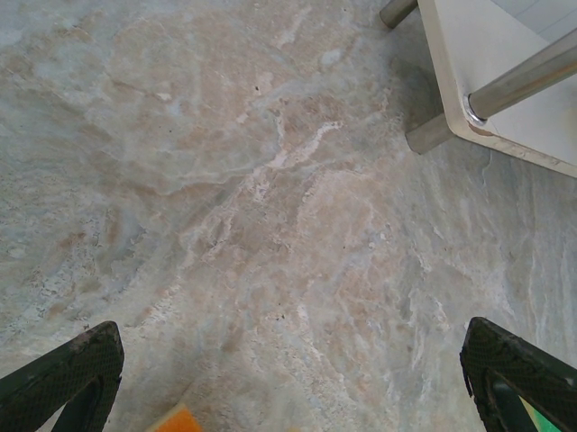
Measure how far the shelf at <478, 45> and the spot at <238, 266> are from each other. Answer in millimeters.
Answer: My estimate is 322mm.
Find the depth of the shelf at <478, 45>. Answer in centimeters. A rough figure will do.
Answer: About 34cm from the camera.
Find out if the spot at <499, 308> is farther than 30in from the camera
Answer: No
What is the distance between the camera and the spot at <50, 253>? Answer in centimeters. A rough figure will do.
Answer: 17cm.
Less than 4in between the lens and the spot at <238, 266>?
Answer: No
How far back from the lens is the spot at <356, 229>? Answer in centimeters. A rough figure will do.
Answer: It's roughly 28cm from the lens.
